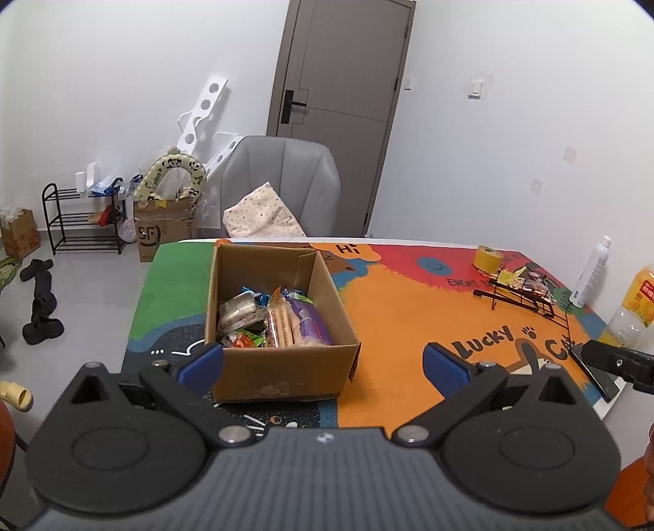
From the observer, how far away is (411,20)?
1575 millimetres

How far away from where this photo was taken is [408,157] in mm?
1833

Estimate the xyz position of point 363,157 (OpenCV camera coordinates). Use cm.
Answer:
(29.0, -85.0, 211.6)

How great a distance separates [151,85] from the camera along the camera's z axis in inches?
56.04

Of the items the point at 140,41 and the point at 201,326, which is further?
the point at 140,41

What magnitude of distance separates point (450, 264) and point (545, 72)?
953mm

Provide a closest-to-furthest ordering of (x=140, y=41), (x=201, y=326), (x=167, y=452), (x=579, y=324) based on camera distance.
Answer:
(x=167, y=452) → (x=201, y=326) → (x=579, y=324) → (x=140, y=41)

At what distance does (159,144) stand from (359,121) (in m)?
1.383

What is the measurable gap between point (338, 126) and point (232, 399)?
6.598 feet

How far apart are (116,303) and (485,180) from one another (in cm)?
199.2

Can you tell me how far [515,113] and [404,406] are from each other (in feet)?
4.183

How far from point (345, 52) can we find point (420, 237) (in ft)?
4.420

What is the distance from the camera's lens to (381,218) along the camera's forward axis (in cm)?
220.7

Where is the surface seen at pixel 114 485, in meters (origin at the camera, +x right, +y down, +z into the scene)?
(-0.039, 0.039, 0.036)

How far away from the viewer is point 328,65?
5.524 ft

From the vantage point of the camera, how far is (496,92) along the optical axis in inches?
41.63

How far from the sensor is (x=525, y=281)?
698mm

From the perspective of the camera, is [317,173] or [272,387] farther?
[317,173]

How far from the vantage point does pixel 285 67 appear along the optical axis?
1628 mm

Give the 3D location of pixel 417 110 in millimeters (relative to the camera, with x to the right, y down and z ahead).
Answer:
(600, -1051, 1698)

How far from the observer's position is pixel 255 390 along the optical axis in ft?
0.988

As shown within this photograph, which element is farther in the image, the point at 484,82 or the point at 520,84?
the point at 484,82

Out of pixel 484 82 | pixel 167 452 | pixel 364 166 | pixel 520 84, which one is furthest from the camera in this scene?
pixel 364 166
